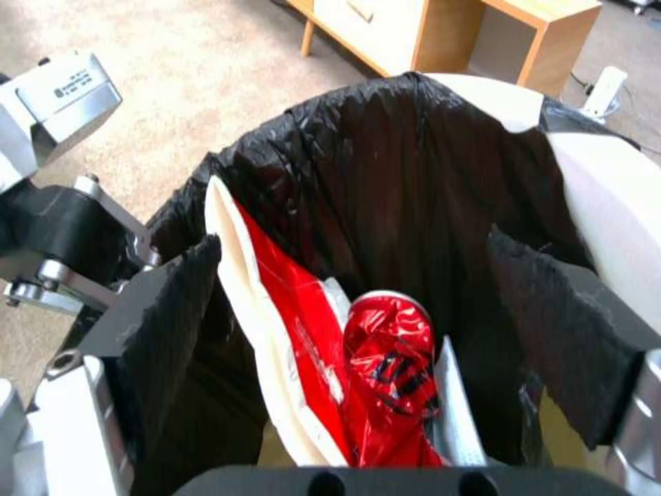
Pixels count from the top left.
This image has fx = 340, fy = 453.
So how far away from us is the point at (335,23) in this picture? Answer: 1138 millimetres
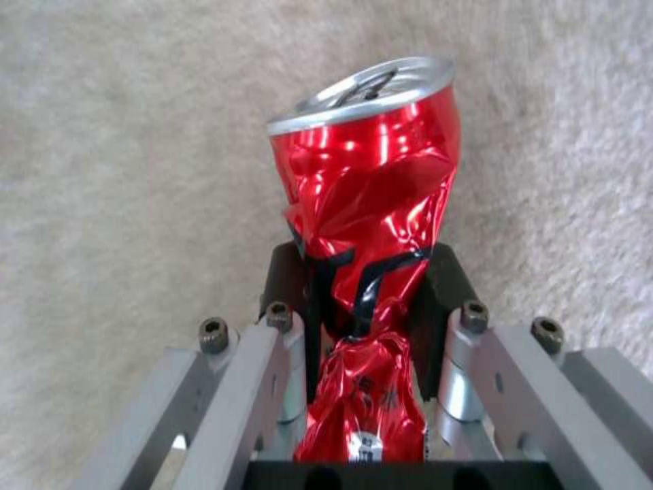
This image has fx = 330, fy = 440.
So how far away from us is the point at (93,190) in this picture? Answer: 160 millimetres
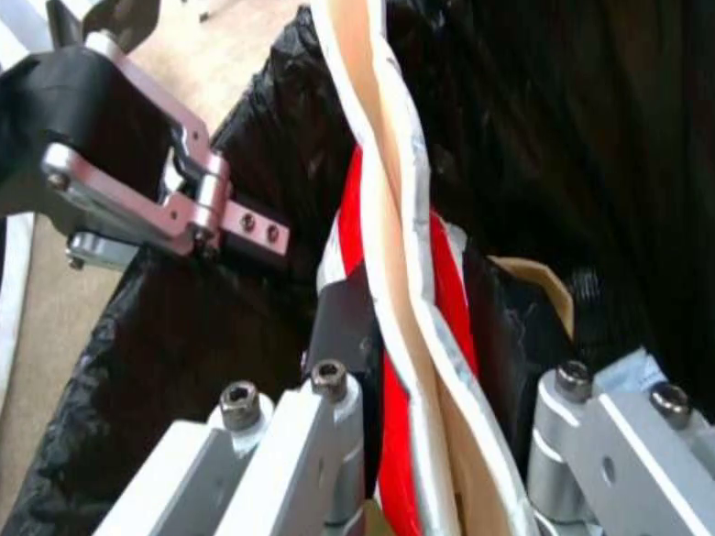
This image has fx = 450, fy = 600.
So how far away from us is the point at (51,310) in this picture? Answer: 904 millimetres
